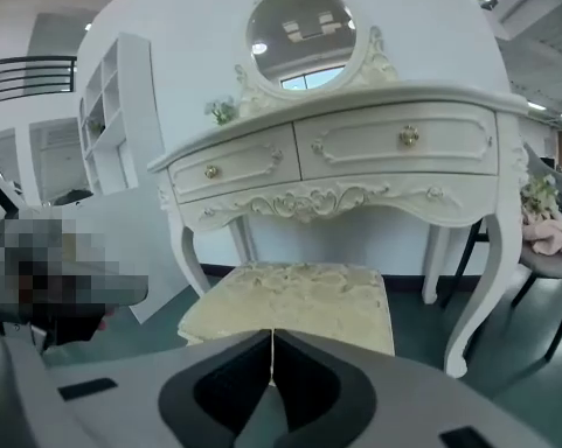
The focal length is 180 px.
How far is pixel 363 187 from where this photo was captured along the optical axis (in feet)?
1.045

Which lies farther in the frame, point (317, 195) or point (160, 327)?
point (160, 327)

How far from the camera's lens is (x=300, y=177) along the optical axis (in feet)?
1.213

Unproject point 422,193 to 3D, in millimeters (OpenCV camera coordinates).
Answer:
(252, -59, 272)

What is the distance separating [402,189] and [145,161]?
129.8 centimetres

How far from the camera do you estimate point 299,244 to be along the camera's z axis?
93.8cm

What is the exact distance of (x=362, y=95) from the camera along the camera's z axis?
25.3 cm

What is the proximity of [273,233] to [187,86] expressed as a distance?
99.0cm

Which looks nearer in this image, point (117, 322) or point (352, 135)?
point (352, 135)

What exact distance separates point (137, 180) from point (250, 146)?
3.172 feet

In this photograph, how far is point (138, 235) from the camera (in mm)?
895

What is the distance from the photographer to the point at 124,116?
0.780 meters

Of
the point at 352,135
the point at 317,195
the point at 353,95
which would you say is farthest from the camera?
the point at 317,195

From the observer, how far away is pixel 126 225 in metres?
0.832

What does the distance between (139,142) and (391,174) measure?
1.307 metres

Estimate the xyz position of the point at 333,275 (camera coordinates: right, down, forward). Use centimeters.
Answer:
(10.4, 10.1, 33.1)

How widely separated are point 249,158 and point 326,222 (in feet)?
1.835

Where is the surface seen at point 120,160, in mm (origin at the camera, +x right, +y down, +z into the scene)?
(-1456, -622, 1250)

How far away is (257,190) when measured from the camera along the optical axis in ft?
1.320

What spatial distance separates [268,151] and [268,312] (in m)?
0.316

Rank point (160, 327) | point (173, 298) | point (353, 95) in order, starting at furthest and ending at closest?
point (173, 298), point (160, 327), point (353, 95)

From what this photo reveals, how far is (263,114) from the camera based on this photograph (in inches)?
12.84
